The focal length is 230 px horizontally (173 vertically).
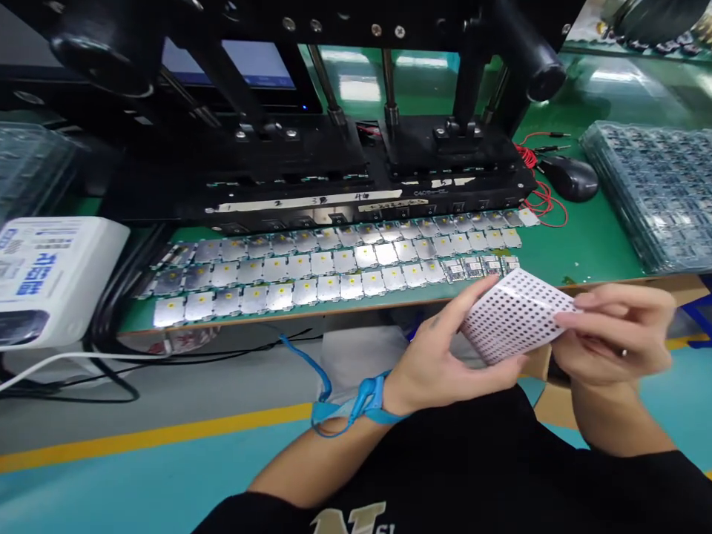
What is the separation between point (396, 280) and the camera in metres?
0.254

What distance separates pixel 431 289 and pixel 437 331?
0.096 metres

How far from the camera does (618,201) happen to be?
0.216 metres

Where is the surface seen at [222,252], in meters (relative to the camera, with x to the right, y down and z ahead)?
(-0.127, -0.021, 0.310)

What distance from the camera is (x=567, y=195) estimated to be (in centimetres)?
24.5

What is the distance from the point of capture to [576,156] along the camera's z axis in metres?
0.275

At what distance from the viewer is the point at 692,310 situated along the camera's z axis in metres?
0.546

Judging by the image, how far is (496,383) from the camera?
0.441 ft

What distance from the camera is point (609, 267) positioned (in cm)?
20.3

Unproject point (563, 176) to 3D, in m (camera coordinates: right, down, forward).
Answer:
(0.279, -0.173, 0.246)

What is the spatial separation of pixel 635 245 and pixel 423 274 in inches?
11.68

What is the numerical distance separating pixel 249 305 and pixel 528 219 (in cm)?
34.0

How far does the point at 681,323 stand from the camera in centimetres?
58.1

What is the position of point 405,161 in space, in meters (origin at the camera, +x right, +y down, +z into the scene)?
(0.049, -0.146, 0.239)

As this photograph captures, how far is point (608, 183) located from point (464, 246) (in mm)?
268

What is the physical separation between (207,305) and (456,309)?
0.239 metres

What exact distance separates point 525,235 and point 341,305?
24.4cm

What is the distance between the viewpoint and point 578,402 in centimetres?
18.1
